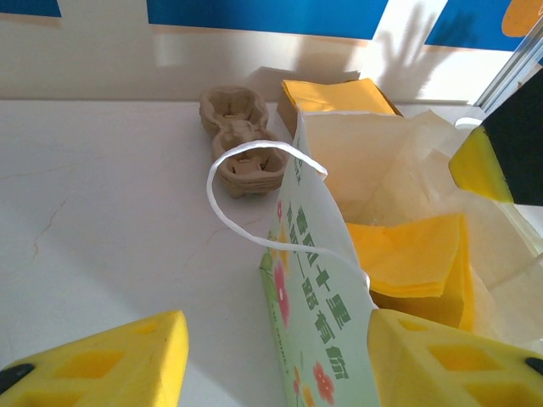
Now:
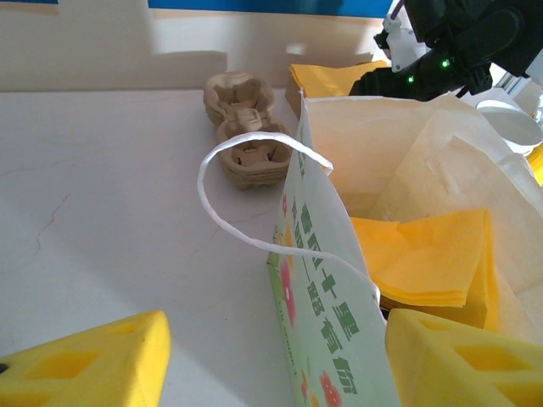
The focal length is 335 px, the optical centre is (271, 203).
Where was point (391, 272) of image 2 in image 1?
[378, 270]
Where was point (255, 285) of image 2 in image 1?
[249, 289]
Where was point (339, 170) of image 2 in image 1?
[330, 180]
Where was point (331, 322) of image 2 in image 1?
[324, 314]
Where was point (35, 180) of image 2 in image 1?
[33, 185]
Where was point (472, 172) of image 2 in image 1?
[449, 181]
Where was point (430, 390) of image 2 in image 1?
on the gripper
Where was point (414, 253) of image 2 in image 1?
[399, 254]
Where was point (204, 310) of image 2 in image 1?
[199, 313]
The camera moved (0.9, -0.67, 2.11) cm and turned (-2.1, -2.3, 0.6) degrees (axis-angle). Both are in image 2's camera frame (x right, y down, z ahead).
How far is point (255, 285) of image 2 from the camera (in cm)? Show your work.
Same point in image 1: (249, 289)
Lens distortion: small
With the camera's turn undone = (249, 289) rotated by (2.1, 2.3, -0.6) degrees = (263, 276)
Shift in y = 276 - 285 = -9 px, too small to triangulate
Estimated depth ≈ 41.0 cm
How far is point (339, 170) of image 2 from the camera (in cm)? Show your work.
Same point in image 1: (330, 180)
Lens distortion: small
With the camera's turn undone = (330, 180) rotated by (2.1, 2.3, -0.6) degrees = (344, 167)
Shift in x = 344 - 339 = 5 px, too small to triangulate
Estimated depth ≈ 30.3 cm
